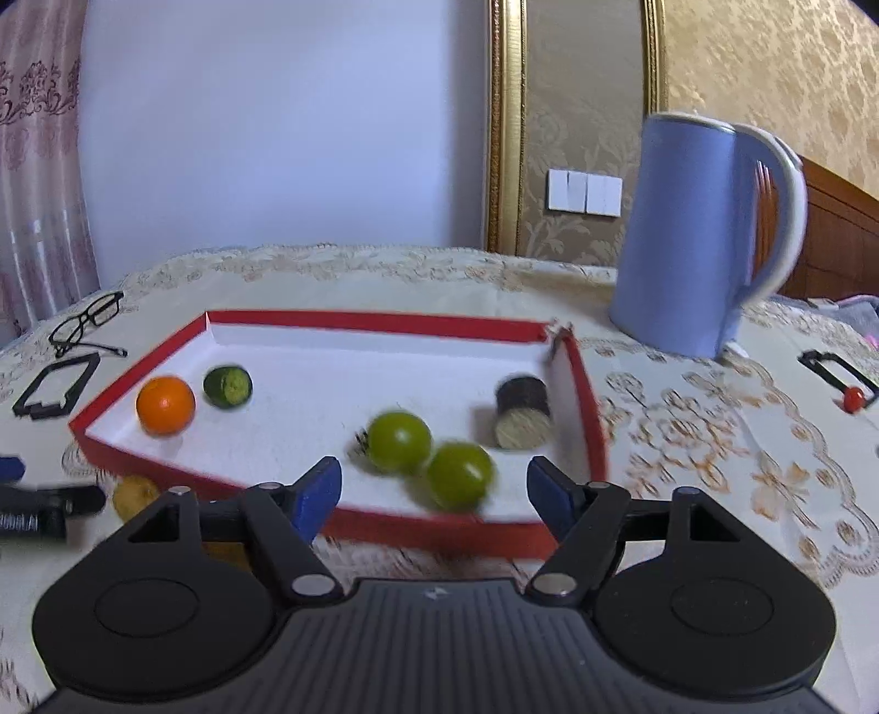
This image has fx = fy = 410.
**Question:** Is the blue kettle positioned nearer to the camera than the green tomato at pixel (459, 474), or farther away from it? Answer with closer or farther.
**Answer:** Farther.

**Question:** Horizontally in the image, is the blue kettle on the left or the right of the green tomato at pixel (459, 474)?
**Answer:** Right.

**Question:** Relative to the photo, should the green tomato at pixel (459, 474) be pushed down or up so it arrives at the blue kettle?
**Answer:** Up.

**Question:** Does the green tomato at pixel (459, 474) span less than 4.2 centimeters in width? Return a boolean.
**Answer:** True

